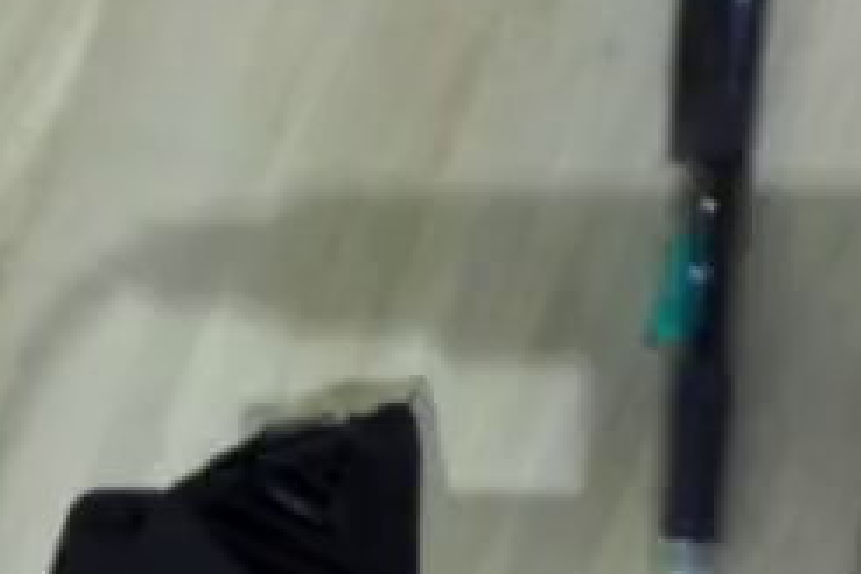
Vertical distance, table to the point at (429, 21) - 0.0 cm
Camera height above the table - 25.6 cm
